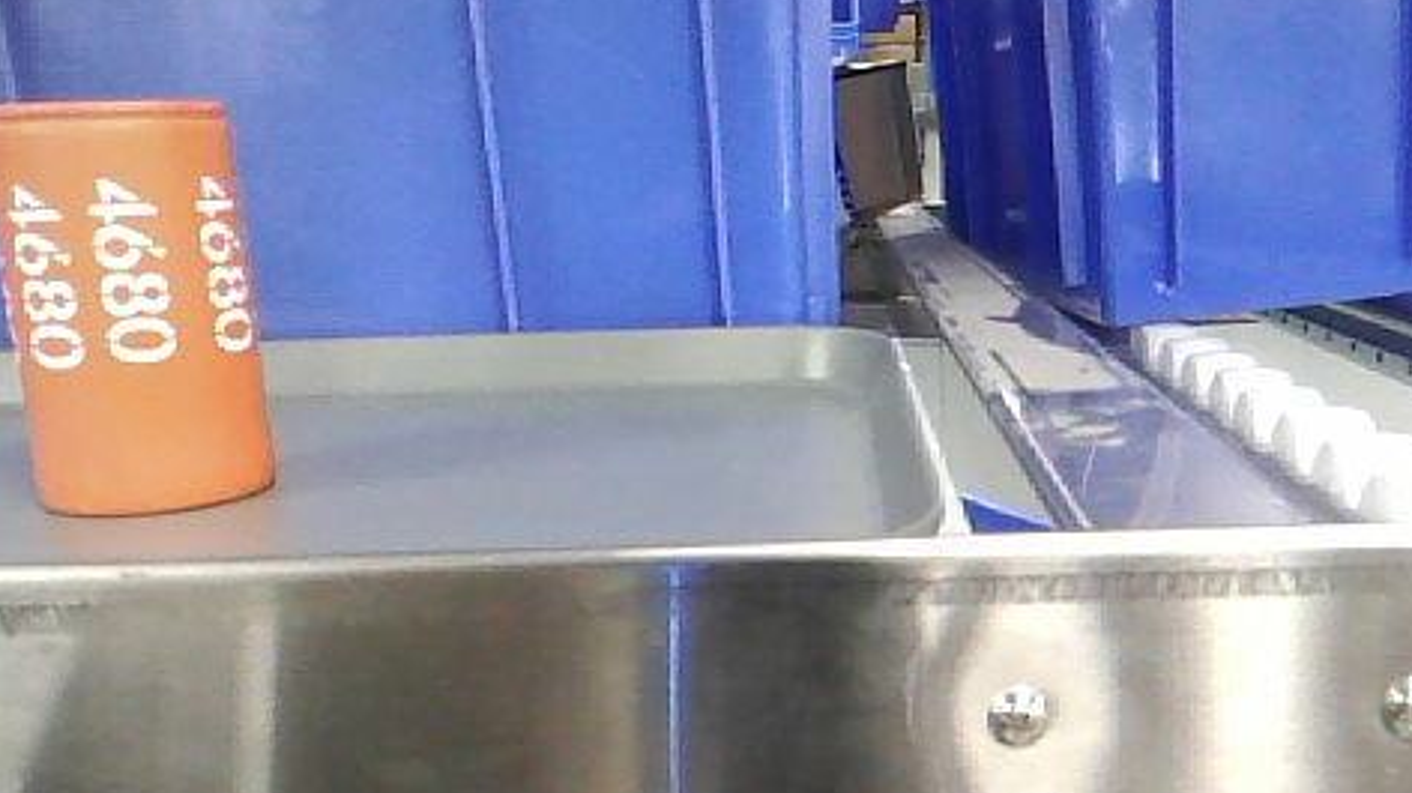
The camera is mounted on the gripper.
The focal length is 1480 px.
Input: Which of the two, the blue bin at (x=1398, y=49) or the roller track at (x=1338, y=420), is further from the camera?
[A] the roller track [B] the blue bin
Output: [B] the blue bin
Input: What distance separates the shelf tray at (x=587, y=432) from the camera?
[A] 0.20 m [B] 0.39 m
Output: [B] 0.39 m
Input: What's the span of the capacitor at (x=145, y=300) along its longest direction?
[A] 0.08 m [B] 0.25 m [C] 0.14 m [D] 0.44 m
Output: [A] 0.08 m
